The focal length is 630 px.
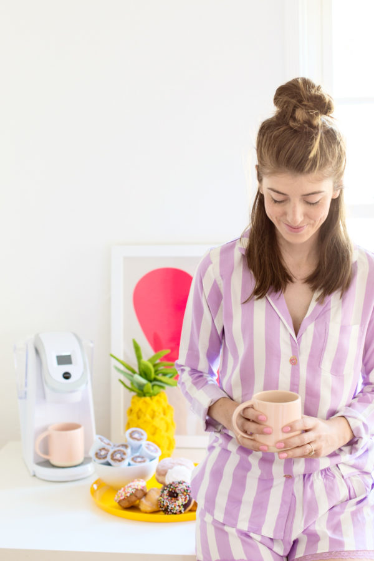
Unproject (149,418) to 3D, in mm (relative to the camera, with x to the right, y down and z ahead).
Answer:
(-92, 342, 1561)

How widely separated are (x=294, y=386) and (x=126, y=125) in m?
0.96

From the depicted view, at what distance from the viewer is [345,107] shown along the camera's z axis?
1723 millimetres

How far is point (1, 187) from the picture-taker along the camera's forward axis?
1756mm

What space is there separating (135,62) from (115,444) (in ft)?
3.26

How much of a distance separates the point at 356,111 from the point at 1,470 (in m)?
1.32

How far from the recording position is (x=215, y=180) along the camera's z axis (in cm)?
169

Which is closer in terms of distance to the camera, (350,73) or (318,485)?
(318,485)

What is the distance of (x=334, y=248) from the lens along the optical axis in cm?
108

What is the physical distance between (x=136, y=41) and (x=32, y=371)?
35.6 inches

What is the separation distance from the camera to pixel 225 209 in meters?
1.69

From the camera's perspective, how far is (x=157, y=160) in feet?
5.59

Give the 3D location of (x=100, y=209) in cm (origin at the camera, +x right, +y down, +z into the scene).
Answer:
(-24, -20, 173)

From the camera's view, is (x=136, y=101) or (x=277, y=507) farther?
(x=136, y=101)

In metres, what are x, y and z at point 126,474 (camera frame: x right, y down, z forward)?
(-0.13, 0.43, 1.39)

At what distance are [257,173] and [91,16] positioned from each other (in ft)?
3.02

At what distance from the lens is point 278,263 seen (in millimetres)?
1084

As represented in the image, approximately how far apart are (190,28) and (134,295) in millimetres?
724

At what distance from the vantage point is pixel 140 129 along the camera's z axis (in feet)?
5.58

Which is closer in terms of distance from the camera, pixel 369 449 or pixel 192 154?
pixel 369 449

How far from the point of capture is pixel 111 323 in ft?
5.65
